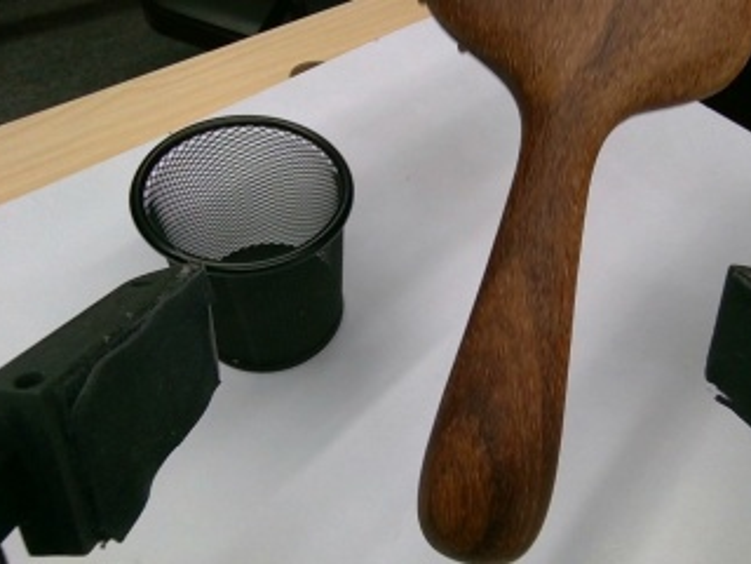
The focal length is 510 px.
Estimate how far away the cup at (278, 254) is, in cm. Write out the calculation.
Physical size ~ 12.3 cm
Opposite edges: (197, 124), (330, 337)
Size in the image = sqrt((330 - 197)**2 + (337 - 124)**2) = 251 px
Depth = focal length * physical size / size in the image = 510 * 12.3 / 251 = 25.0 cm
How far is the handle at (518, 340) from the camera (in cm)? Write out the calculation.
Physical size ~ 2.2 cm
Opposite edges: (467, 328), (569, 353)
Size in the image = sqrt((569 - 467)**2 + (353 - 328)**2) = 105 px
Depth = focal length * physical size / size in the image = 510 * 2.2 / 105 = 10.7 cm
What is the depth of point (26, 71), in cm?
130.5
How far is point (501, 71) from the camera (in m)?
0.11
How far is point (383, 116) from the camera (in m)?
0.40
